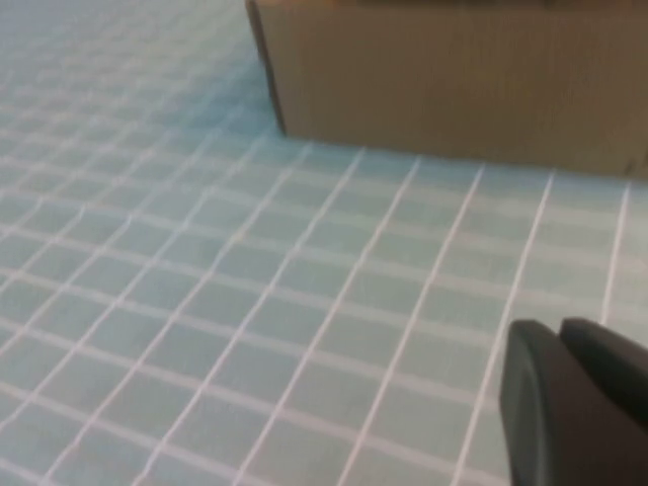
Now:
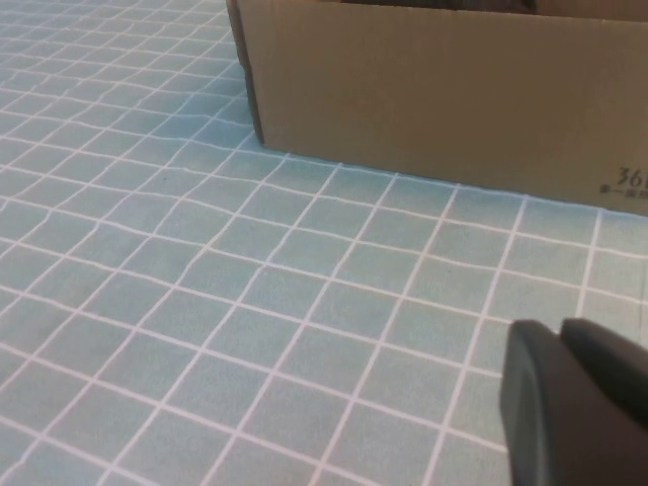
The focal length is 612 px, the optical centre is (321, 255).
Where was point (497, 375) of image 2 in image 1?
hidden
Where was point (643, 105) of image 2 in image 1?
out of view
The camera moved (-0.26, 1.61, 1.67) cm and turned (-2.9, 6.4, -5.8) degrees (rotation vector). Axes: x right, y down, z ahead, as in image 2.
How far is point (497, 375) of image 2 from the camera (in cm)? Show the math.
Match in image 1: hidden, so can't triangulate
Estimated depth ≈ 32.9 cm
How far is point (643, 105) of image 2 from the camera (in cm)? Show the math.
Match in image 1: out of view, so can't triangulate
Estimated depth ≈ 36.2 cm
